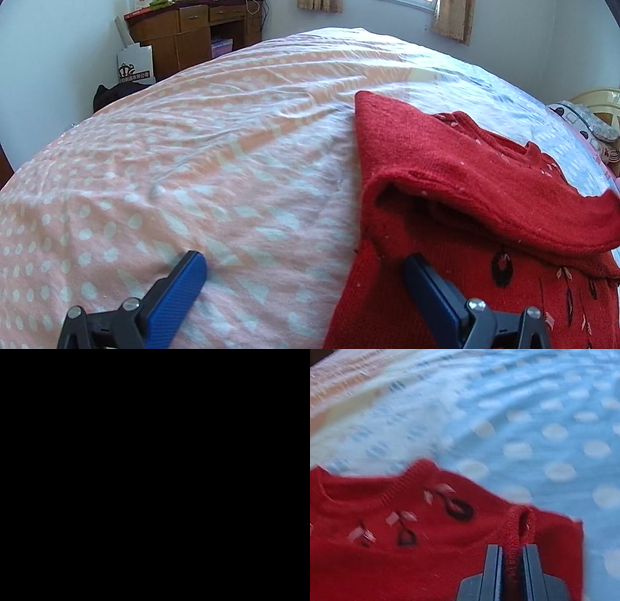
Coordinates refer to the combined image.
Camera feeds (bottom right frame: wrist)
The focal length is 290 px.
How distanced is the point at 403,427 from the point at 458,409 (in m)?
0.078

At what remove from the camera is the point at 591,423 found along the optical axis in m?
0.336

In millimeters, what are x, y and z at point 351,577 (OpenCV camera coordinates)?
(-85, 73, 194)

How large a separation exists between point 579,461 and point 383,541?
8.02 inches

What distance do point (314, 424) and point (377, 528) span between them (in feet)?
0.910

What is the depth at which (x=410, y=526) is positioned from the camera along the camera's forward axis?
9.39 inches

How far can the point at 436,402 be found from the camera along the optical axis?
42.4cm

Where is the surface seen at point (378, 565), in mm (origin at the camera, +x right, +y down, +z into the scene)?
(-64, 64, 199)

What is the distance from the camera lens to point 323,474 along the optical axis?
0.318 meters

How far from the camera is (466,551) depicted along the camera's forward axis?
0.202 meters

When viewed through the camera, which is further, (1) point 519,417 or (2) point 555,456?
(1) point 519,417

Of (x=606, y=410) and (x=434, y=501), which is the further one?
(x=606, y=410)

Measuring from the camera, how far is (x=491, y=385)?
451 mm

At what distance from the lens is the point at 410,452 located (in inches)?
13.05

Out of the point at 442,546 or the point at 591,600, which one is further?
the point at 442,546

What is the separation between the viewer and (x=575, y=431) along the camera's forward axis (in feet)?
1.075

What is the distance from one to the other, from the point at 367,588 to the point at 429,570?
4.7 cm
